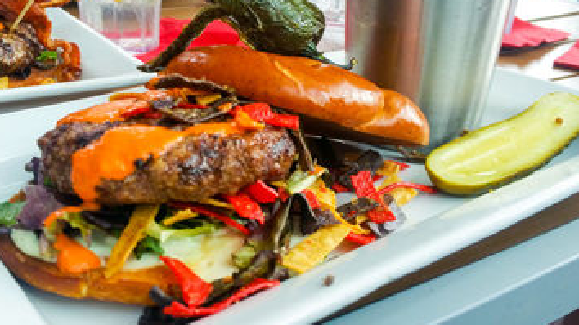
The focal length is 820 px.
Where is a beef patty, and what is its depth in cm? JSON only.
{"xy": [175, 165], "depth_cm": 31.4}
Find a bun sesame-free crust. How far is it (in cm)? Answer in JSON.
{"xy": [311, 92], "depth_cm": 36.9}
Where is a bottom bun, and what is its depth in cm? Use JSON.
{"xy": [87, 280], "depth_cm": 29.8}
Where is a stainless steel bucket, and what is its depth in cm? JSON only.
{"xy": [424, 12], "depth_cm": 42.4}
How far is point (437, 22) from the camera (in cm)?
42.4
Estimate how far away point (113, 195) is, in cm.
31.0
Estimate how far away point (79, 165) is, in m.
0.31
